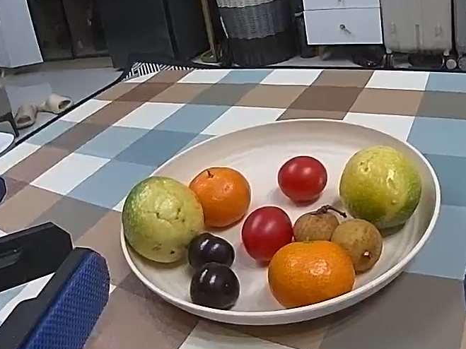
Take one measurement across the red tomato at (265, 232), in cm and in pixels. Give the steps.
True size ≈ 3.0 cm
Opposite edges: (247, 250), (286, 212)
Size in the image = √((286 − 247)² + (250 − 212)²) = 54 px
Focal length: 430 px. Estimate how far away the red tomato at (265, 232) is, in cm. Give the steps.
Depth = focal length × true size ÷ size in the image = 430 × 3.0 ÷ 54 = 23.9 cm
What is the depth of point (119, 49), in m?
2.575
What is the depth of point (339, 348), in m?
0.185
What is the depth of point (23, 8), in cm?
287.5
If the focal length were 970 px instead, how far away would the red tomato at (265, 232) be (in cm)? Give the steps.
Depth = focal length × true size ÷ size in the image = 970 × 3.0 ÷ 54 = 53.9 cm
